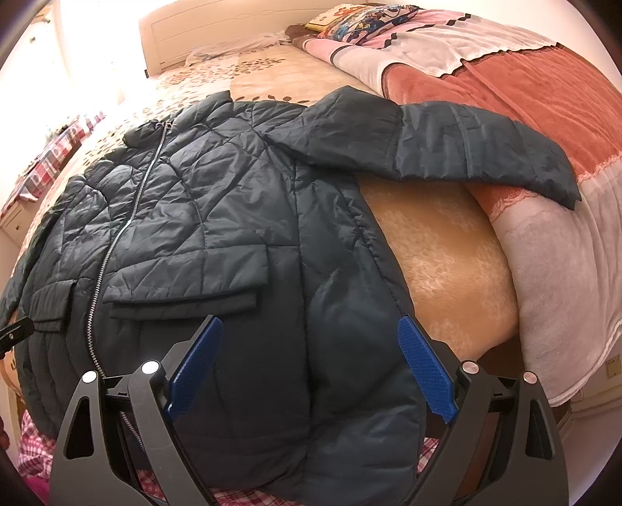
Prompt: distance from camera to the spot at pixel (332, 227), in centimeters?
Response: 20.7 centimeters

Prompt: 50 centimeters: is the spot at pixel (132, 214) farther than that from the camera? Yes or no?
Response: no

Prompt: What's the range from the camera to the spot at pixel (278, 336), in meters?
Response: 0.159 meters

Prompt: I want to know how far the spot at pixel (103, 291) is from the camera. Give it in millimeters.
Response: 159 millimeters

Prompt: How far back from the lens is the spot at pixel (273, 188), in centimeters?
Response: 23.9 centimeters

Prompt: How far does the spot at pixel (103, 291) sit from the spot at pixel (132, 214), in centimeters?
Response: 13.8 centimeters

